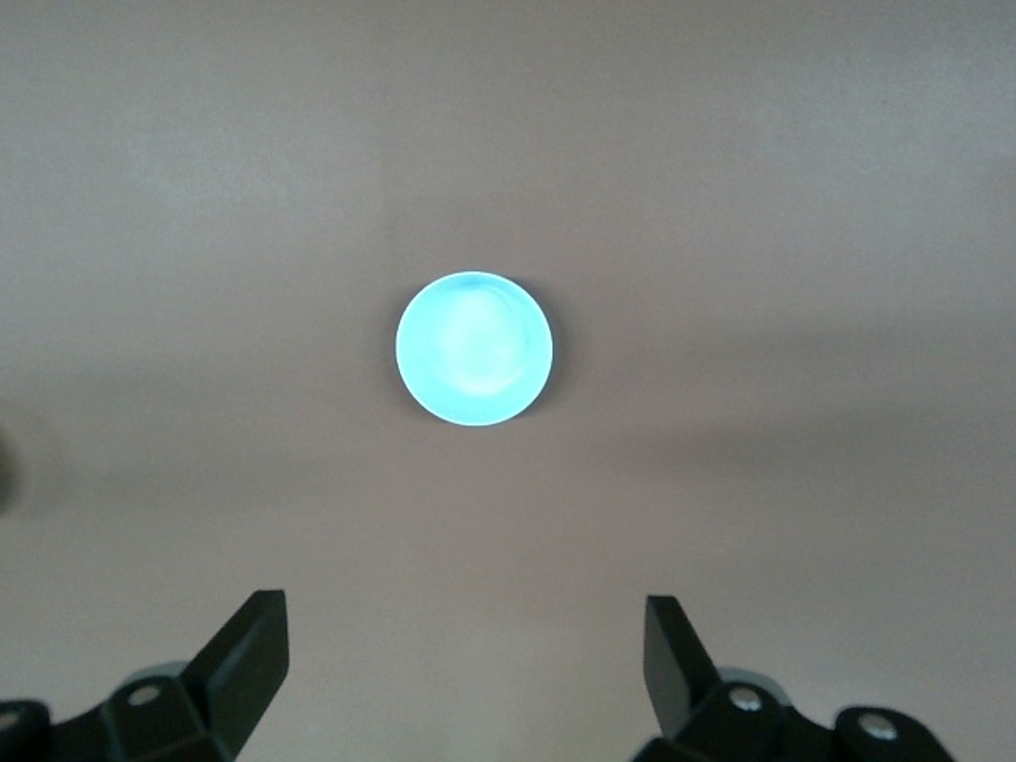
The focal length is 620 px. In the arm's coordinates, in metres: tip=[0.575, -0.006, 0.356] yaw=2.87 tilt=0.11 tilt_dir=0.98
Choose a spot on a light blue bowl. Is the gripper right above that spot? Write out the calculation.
Light blue bowl: at (475, 351)
Going straight down, the gripper lands at: (510, 359)
Error right in the image ≈ -0.028 m
Error up in the image ≈ 0.007 m
Image right, in the arm's axes = (cos(yaw), sin(yaw)) = (cos(2.87), sin(2.87)) = (-0.963, 0.268)
Image up, in the arm's axes = (-sin(yaw), cos(yaw)) = (-0.268, -0.963)
Move = error right × image right + error up × image up = -0.028 × (-0.963, 0.268) + 0.007 × (-0.268, -0.963) = (0.025, -0.014) m
New position = tip + move = (0.575, -0.006) + (0.025, -0.014) = (0.600, -0.020) m
Length of the move = √(0.025² + (-0.014)²) = 0.029 m
Lined up (within 0.02 m)? 0.029 ≥ 0.02, so no
